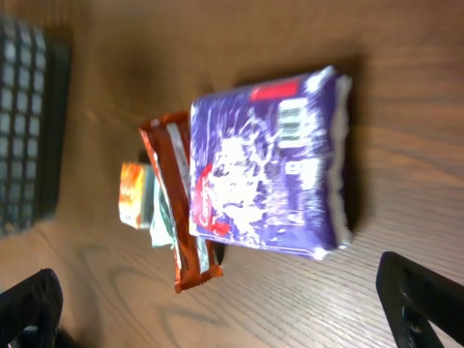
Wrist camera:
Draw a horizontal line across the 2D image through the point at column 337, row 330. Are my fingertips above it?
Yes.
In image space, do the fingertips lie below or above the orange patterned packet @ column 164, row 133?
The fingertips appear below the orange patterned packet @ column 164, row 133 in the photo.
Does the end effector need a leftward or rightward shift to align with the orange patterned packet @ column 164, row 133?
The lateral correction needed for the orange patterned packet @ column 164, row 133 is to the left.
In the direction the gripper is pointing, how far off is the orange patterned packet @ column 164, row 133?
Along the gripper's pointing direction, the orange patterned packet @ column 164, row 133 lies ahead of the fingertips by 21.3cm.
